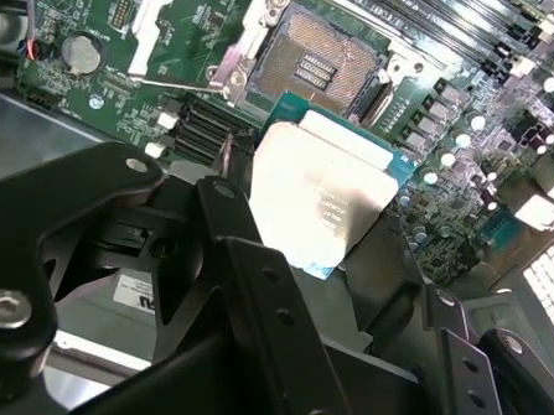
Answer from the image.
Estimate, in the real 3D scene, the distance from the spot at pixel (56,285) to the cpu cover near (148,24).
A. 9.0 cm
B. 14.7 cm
B
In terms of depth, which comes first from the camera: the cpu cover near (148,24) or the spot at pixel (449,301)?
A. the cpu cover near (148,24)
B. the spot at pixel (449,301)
B
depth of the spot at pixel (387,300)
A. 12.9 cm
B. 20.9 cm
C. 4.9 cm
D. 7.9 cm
A
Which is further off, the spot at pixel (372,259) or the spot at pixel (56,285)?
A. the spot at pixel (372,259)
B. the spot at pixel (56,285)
A
